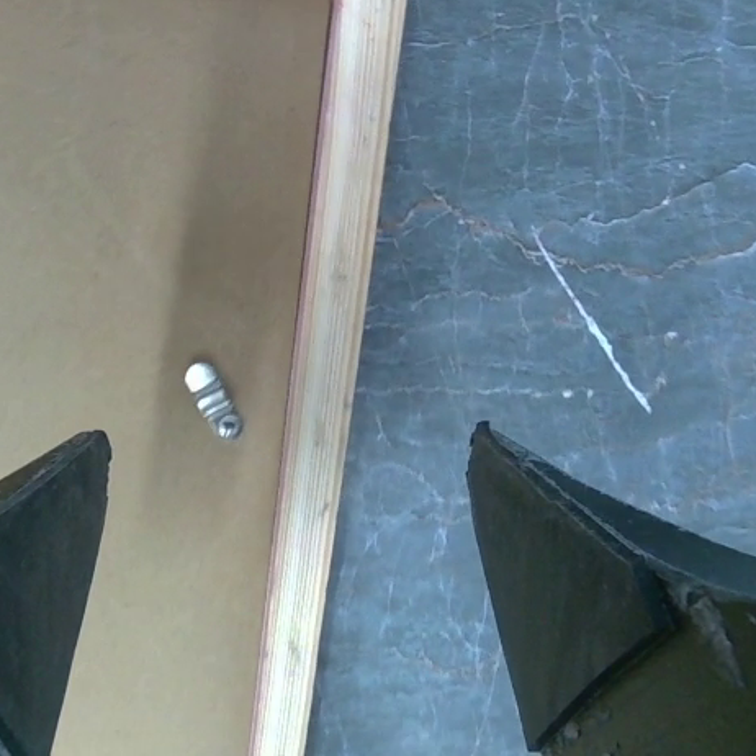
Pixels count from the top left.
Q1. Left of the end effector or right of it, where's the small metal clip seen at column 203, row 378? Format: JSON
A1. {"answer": "left"}

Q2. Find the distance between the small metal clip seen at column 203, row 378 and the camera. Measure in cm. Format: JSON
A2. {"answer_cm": 19.4}

